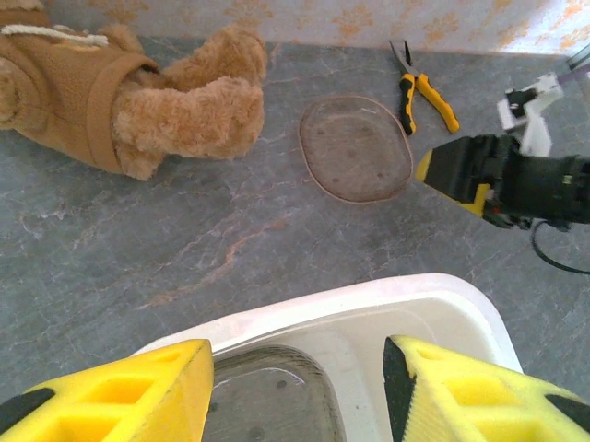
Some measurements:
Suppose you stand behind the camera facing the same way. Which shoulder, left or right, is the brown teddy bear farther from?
right

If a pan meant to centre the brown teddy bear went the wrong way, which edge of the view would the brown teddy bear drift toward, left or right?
left

